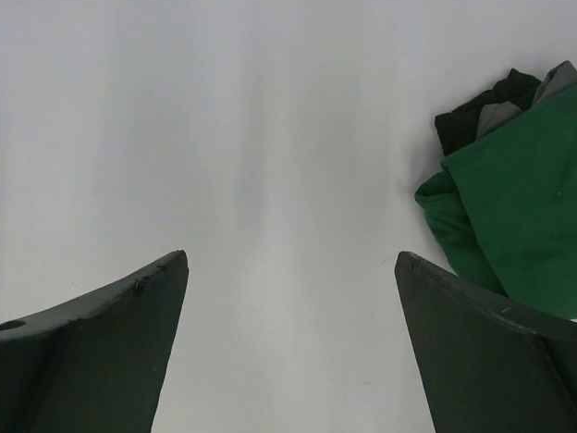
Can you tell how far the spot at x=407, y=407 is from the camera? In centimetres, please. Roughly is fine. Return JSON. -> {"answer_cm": 40}
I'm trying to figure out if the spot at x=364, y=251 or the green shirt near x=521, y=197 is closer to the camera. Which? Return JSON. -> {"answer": "green shirt near x=521, y=197"}
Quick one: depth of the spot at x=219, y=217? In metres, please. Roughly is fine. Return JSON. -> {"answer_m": 0.39}
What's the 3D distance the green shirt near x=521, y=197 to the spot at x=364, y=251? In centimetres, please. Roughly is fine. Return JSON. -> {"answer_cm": 16}
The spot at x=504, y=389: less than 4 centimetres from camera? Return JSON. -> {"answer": false}
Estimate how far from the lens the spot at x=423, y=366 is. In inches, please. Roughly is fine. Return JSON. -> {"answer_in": 5}
